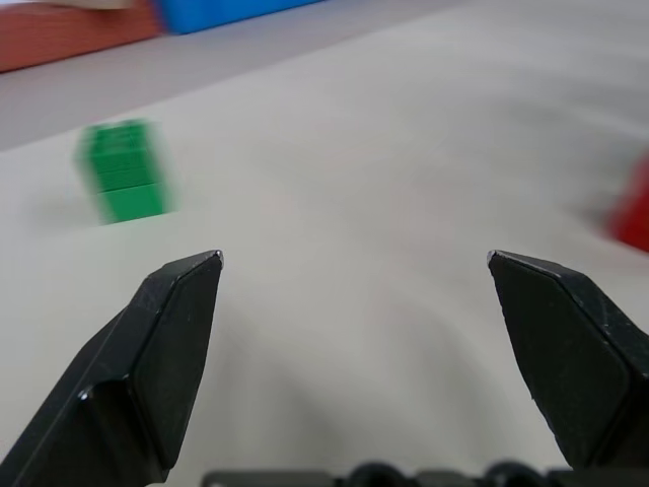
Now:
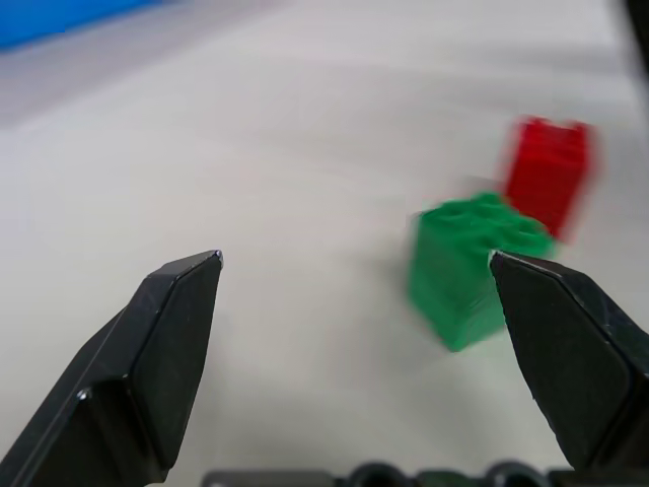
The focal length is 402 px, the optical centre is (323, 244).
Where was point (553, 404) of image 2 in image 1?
on the gripper
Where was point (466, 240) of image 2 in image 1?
moved
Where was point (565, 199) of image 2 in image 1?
out of view
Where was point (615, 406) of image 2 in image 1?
on the gripper
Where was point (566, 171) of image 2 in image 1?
out of view
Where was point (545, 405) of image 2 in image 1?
on the gripper
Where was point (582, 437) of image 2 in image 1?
on the gripper
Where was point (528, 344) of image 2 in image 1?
on the gripper
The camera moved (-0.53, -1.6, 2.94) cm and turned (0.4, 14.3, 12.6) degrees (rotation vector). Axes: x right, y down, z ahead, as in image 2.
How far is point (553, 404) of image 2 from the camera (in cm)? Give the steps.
Match in image 1: it moves with the camera, so can't triangulate
Depth by eye ≈ 7.5 cm
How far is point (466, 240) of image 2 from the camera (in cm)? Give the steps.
Match in image 1: it moved, so can't triangulate
Depth by eye ≈ 12.0 cm
